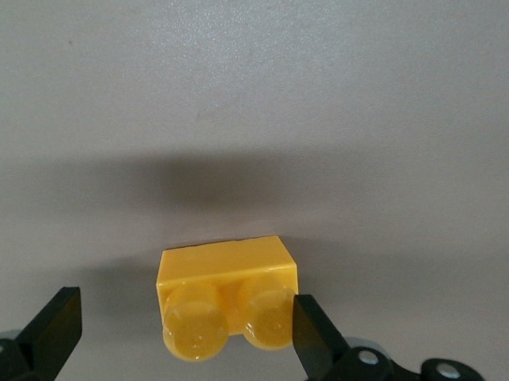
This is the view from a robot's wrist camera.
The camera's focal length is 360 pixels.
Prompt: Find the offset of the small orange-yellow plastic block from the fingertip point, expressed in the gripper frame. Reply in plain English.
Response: That's 1.4 cm to the right, 0.8 cm up and 0.9 cm back.

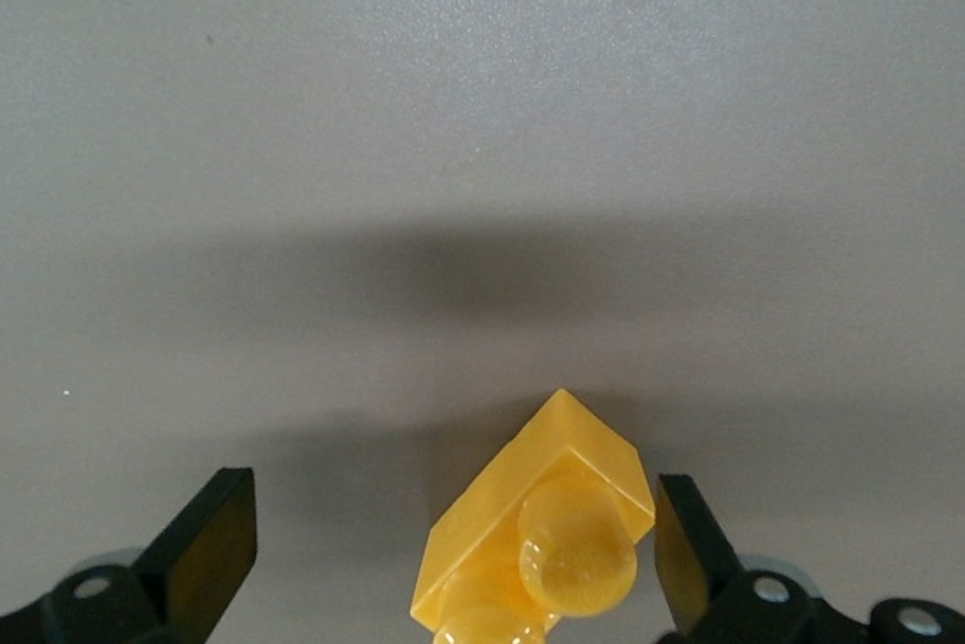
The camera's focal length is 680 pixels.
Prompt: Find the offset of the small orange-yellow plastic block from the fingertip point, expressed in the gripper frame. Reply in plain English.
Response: That's 1.7 cm to the right, 0.1 cm down and 2.5 cm back.

